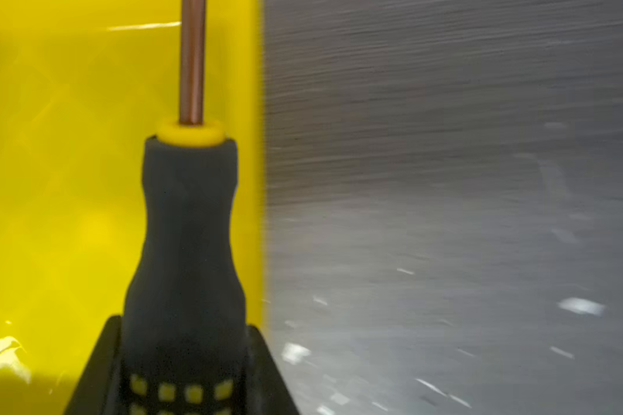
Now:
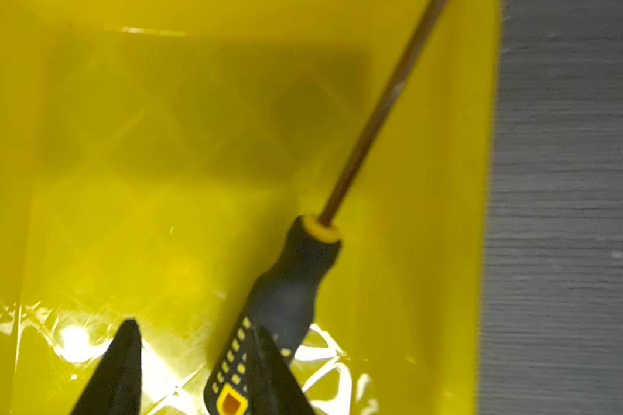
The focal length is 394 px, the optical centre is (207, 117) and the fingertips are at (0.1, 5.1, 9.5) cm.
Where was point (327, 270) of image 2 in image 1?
[233, 191]
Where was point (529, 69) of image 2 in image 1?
[427, 8]
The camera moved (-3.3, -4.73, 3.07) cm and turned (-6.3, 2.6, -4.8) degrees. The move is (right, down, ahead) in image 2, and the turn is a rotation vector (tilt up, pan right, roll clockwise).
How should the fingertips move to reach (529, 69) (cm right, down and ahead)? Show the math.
Match in image 1: (427, 8)
Lens distortion: small
With the camera's turn undone = (427, 8) rotated by (6.3, -2.6, 4.8) degrees = (421, -18)
Parallax in x = 421 - 529 = -108 px
Pixels from centre = 421 - 207 = 214 px
Depth = (focal length * move right - pixels from centre * move ahead) / parallax = (394 * (-3.3) - 214 * 3.07) / (-108) = (-1300.2 - 656.98) / (-108) = -1957.18 / (-108) = 18.1 cm
Right of the camera = (x - centre x) * depth / focal length = (529 - 207) * 18.1 / 394 = 14.8 cm
Down from the camera = (y - centre y) * depth / focal length = (69 - 117) * 18.1 / 394 = -2.2 cm
Offset = (right, down, depth) - fingertips = (14.8, -2.2, 18.1) - (0.1, 5.1, 9.5) = (14.7, -7.3, 8.6) cm
Would the fingertips close on that exact spot? no
